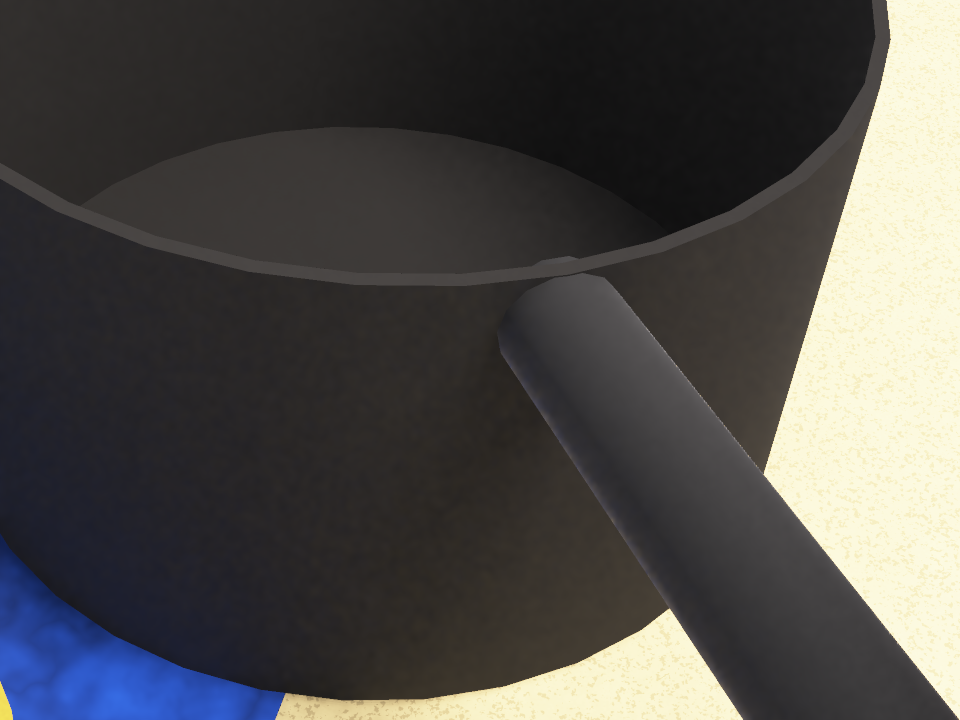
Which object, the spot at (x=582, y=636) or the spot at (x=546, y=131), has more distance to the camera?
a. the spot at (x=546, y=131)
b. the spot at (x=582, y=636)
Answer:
a.
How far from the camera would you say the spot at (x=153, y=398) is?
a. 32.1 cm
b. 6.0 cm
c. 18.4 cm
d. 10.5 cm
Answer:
a.
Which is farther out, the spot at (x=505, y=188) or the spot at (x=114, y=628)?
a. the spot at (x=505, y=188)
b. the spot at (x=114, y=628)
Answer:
a.
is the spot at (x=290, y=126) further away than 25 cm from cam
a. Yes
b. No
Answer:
a.
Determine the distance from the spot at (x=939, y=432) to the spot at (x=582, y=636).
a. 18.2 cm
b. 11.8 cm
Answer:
b.
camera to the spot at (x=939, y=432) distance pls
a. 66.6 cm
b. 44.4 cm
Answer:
b.
